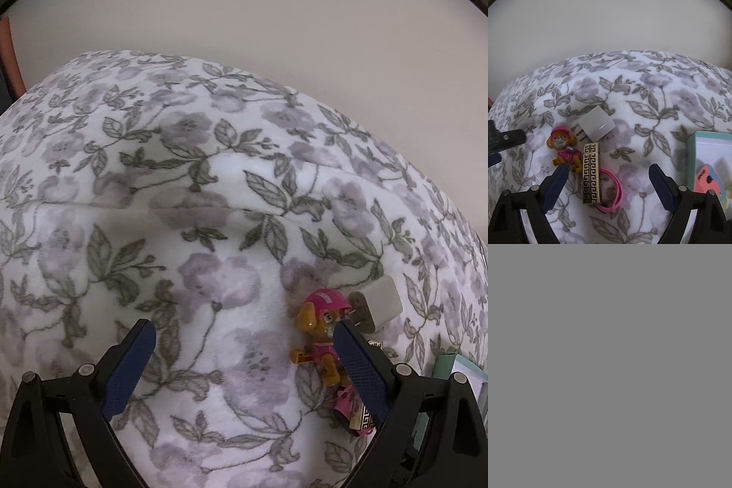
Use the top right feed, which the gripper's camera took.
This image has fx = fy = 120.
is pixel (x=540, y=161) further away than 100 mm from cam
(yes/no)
yes
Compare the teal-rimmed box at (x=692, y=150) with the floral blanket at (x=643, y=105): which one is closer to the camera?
teal-rimmed box
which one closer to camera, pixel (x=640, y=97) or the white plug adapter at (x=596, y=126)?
white plug adapter at (x=596, y=126)
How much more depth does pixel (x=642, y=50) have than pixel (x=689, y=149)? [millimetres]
169
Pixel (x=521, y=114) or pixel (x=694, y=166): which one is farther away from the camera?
pixel (x=521, y=114)
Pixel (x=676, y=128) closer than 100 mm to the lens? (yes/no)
no
